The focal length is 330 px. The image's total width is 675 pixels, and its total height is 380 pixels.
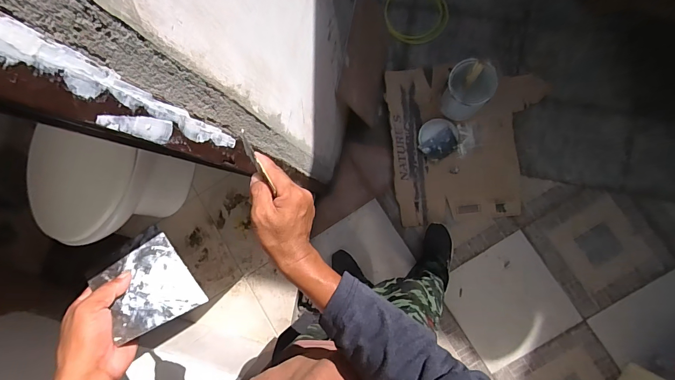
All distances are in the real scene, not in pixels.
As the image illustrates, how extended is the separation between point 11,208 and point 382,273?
1.95 m

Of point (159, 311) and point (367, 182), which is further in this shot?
point (367, 182)

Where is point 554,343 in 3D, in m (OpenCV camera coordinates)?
(0.908, 0.642, 1.388)

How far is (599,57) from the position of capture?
4.249 feet

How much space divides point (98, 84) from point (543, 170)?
1.48 meters

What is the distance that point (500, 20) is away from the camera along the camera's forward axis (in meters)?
1.38

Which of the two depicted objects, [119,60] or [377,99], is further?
[377,99]

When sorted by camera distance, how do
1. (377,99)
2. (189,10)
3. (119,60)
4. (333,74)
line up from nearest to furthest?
(119,60)
(189,10)
(333,74)
(377,99)

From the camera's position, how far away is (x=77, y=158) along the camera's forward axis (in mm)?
1037

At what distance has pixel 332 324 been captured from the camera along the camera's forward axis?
384mm

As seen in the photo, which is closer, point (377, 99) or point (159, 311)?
point (159, 311)

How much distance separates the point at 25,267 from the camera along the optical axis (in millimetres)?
1754

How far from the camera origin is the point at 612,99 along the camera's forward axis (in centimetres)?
126.1

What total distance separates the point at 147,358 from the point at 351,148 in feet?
3.52

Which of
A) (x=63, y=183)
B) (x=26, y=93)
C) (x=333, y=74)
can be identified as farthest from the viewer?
(x=63, y=183)

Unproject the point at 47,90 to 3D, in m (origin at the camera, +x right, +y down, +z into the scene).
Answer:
(-0.172, -0.059, 0.197)

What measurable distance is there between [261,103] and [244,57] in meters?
0.08

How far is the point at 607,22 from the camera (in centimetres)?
125.6

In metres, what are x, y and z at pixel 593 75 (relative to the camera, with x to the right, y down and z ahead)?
(1.016, -0.456, 1.314)

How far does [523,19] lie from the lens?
137.9 cm

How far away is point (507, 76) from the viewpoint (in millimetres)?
1403

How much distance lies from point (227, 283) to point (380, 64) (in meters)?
1.16

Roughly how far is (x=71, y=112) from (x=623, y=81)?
164.6cm
